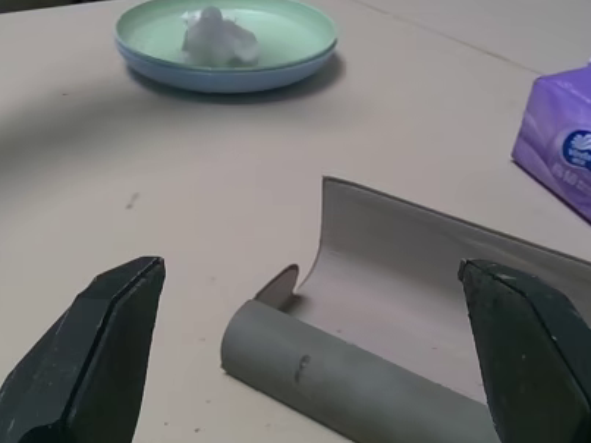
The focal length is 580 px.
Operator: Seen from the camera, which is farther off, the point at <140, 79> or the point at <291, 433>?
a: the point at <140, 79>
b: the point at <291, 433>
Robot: a: the point at <140, 79>
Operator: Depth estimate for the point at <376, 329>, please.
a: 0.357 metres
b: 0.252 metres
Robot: b: 0.252 metres
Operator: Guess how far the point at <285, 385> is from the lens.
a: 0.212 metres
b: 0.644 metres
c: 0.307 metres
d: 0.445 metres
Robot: a: 0.212 metres
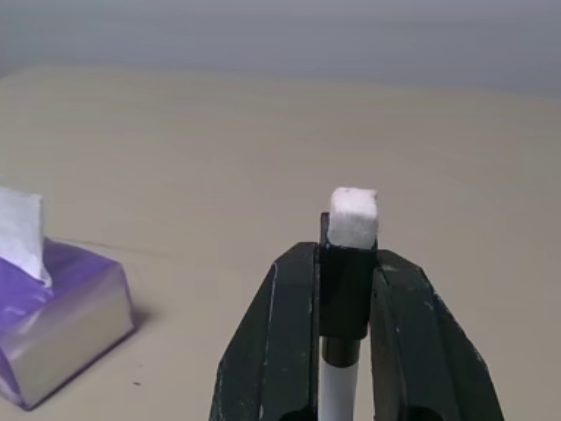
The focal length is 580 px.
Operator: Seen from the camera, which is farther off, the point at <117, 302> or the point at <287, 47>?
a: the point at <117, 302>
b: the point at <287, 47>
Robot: b: the point at <287, 47>
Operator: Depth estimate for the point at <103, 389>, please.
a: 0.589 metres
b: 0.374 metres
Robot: b: 0.374 metres
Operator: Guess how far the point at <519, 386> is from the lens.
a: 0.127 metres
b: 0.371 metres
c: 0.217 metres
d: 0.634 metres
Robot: b: 0.371 metres
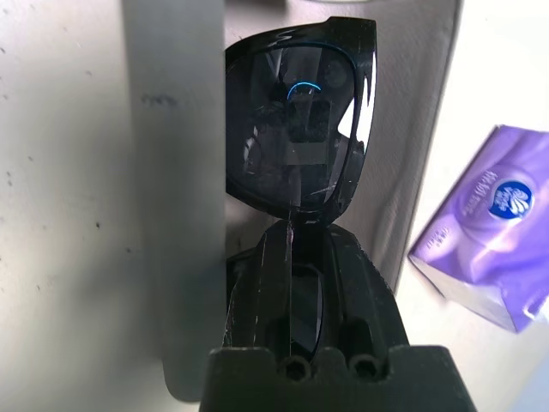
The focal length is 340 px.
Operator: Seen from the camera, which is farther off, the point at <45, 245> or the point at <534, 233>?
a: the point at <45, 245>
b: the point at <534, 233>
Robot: b: the point at <534, 233>
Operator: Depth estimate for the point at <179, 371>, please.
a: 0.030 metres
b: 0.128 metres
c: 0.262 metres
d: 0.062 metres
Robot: b: 0.128 metres
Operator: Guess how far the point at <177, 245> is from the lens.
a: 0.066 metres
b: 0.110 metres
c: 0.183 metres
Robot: b: 0.110 metres
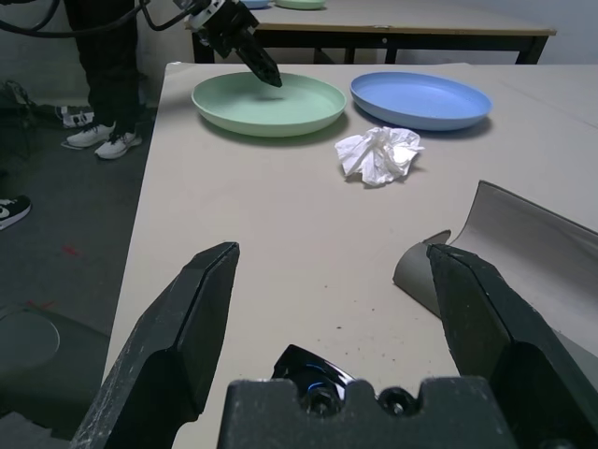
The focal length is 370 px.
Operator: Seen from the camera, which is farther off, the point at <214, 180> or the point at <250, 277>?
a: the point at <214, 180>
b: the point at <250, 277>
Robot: a: the point at <214, 180>
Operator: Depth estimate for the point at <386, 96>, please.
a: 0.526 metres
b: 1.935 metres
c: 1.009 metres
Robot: a: 0.526 metres
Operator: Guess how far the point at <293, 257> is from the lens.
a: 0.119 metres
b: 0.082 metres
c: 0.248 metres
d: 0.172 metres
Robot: c: 0.248 metres
